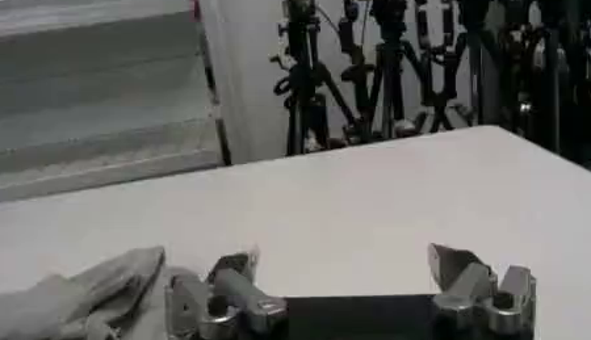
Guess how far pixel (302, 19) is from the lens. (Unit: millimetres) 1075
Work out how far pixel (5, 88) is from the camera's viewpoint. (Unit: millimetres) 1369
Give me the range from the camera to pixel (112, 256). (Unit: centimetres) 50.2
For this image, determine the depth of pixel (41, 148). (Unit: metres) 1.379
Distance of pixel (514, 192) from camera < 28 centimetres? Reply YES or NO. NO
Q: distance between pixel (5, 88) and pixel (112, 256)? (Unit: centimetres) 113.8
